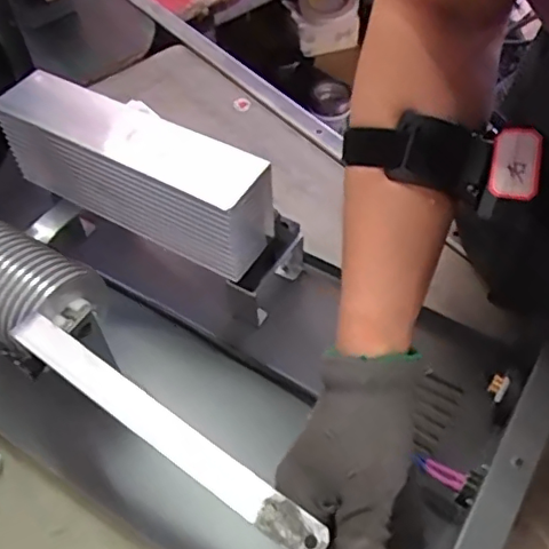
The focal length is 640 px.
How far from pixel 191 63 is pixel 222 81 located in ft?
0.171

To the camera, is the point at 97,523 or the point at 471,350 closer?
the point at 97,523

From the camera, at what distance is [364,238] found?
0.346 metres

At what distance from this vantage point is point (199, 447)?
300 mm

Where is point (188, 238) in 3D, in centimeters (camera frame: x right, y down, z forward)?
(-5.4, -2.3, 40.0)

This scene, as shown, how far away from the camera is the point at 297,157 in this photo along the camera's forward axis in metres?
0.594

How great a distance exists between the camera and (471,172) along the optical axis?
34.8 cm

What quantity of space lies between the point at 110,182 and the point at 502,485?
28.9 centimetres

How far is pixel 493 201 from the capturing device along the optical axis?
13.35 inches

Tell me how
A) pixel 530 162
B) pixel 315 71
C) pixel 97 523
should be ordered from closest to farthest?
pixel 530 162 → pixel 97 523 → pixel 315 71

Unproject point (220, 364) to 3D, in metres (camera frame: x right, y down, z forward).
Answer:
(-0.043, 0.071, 0.507)

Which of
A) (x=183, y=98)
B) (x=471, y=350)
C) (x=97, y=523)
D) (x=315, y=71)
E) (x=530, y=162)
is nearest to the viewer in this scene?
(x=530, y=162)

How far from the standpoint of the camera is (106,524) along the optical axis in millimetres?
394

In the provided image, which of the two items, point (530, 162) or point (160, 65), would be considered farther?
point (160, 65)

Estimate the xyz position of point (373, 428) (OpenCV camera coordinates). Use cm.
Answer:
(5.1, 7.9, 32.7)

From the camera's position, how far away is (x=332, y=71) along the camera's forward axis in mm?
1310

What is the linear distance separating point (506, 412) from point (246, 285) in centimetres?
18.0

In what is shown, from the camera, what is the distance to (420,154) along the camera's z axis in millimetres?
337

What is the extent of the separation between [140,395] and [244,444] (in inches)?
8.83

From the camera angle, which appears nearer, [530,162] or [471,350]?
[530,162]

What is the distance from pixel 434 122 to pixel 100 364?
21.3 centimetres

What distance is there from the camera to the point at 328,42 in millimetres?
1328

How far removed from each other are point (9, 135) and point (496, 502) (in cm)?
38.2
